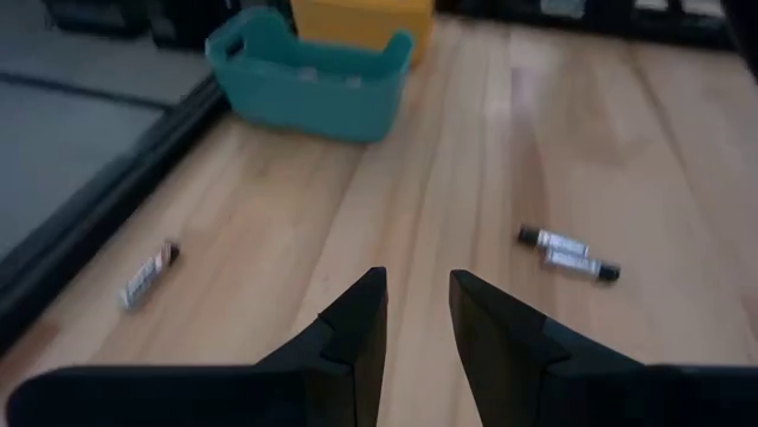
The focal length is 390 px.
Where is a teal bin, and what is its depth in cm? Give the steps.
Position in the image: (320, 88)
Edge pixels: (207, 57), (402, 90)
Span in pixels = √((402 − 207)² + (90 − 57)²) = 198 px
Actual span ≈ 14.6 cm
Depth = focal length × actual span / span in pixels = 390 × 14.6 / 198 = 28.8 cm
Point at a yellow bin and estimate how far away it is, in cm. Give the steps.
Position in the image: (359, 23)
Edge pixels: (299, 31), (429, 31)
Span in pixels = 429 − 299 = 130 px
Actual span ≈ 13.5 cm
Depth = focal length × actual span / span in pixels = 390 × 13.5 / 130 = 40.5 cm
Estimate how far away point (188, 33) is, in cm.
206.2
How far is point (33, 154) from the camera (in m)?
1.51
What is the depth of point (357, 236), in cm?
25.1
